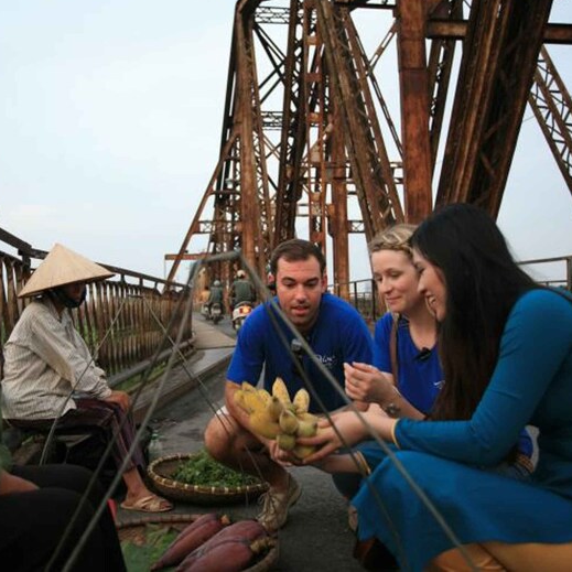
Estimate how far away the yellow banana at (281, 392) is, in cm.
201.4
